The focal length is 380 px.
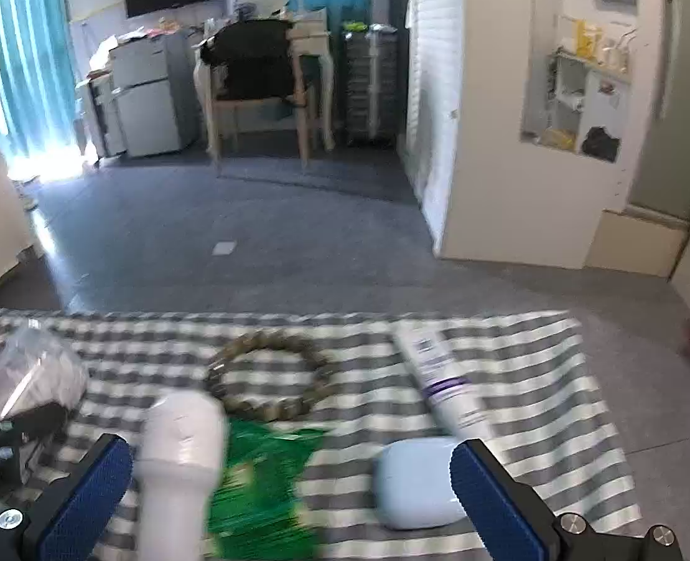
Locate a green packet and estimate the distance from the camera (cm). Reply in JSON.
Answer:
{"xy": [262, 489], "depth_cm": 16.4}

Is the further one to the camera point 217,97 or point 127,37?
point 127,37

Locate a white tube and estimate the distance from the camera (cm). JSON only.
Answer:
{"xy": [446, 383], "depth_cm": 22.2}

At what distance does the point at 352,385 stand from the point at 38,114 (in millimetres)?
3602

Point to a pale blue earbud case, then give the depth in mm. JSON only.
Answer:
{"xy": [415, 486], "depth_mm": 166}

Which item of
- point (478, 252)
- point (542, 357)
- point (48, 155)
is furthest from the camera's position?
point (48, 155)

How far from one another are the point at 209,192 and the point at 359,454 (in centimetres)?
171.8

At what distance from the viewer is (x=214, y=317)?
0.905 ft

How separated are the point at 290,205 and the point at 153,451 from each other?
1.478 meters

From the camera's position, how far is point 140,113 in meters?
2.011

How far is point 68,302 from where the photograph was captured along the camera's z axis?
3.526 ft

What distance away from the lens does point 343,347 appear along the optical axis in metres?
0.258

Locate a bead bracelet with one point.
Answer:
[269,371]

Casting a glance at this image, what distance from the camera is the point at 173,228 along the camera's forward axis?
1440mm

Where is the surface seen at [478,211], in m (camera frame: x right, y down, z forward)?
(0.429, -0.227, 1.172)

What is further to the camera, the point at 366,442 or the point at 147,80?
the point at 147,80

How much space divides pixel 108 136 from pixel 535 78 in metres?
2.432

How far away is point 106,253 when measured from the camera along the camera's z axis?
131.3 centimetres

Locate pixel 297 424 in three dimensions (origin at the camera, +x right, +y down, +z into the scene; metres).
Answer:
(-0.027, 0.085, 0.215)

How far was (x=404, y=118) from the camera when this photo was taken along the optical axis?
6.785 feet

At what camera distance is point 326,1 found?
1.924 meters
